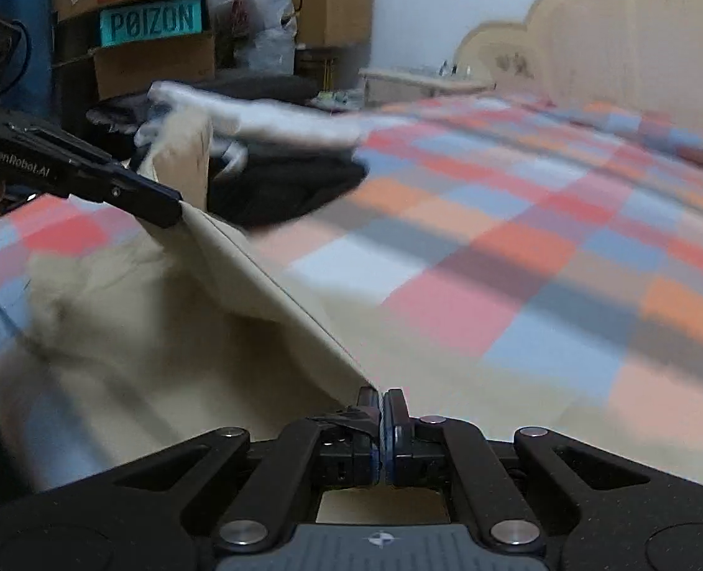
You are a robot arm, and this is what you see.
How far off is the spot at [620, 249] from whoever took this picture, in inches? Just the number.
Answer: 21.2
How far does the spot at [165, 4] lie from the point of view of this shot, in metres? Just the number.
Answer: 1.205
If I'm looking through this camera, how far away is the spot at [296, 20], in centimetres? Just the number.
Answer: 185.8
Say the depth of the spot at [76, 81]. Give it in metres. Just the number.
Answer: 1.308
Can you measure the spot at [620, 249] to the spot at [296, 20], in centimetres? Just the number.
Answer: 187.6
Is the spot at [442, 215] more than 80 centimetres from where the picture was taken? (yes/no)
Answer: no
